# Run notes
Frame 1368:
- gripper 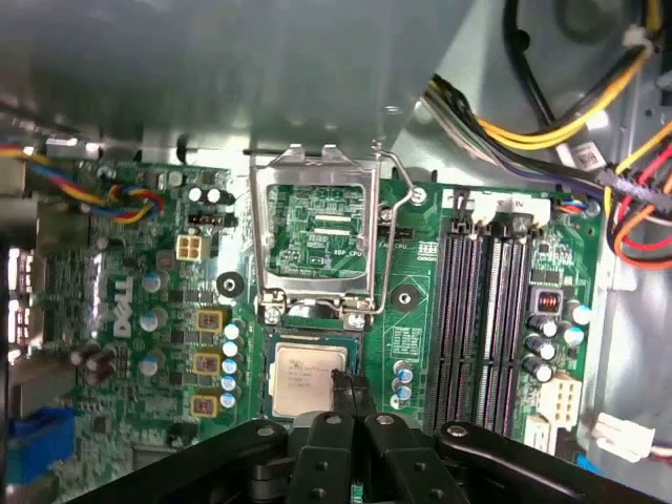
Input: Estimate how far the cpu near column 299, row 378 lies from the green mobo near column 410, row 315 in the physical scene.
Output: About 5.4 cm
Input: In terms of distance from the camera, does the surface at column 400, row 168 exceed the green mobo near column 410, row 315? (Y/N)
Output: N
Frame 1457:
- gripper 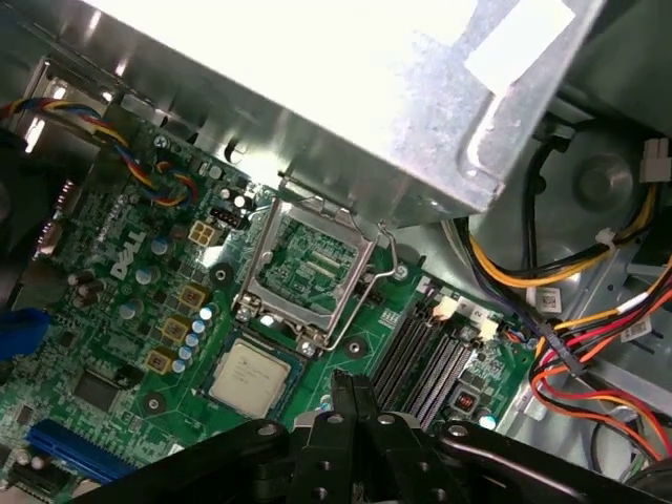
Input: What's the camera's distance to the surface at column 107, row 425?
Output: About 21.3 cm
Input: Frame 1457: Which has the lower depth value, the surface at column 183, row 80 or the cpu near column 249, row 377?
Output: The surface at column 183, row 80
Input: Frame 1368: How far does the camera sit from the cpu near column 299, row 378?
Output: About 17.5 cm
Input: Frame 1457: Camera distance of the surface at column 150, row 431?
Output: About 21.2 cm
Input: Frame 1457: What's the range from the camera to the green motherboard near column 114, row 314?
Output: About 21.0 cm
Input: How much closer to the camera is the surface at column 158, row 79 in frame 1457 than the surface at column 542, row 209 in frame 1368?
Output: 4.8 cm
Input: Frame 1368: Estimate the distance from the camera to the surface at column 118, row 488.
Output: About 7.9 cm
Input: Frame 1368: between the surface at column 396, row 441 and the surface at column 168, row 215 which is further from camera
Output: The surface at column 168, row 215
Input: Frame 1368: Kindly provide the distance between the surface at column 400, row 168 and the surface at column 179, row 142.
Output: About 9.5 cm
